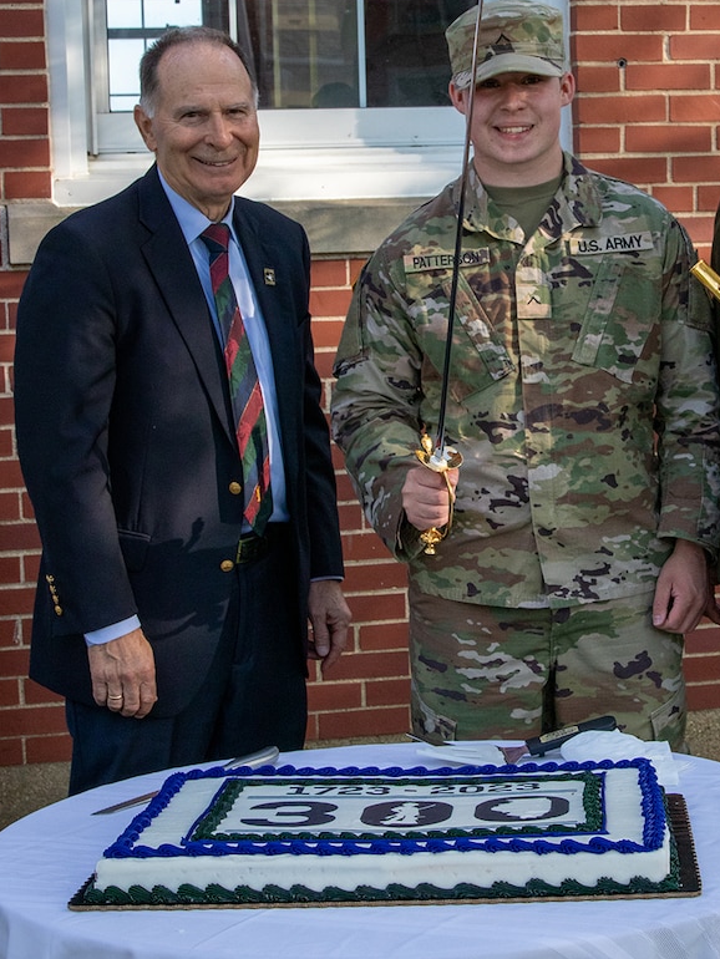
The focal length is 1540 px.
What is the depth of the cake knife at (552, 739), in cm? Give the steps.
Opposite edges: (503, 758), (616, 721)
Real size across the line of sight ≈ 17.4 cm
Size in pixels = √((616 - 503)² + (758 - 721)²) = 119 px
Depth = focal length × real size / size in pixels = 1540 × 17.4 / 119 = 225.2 cm
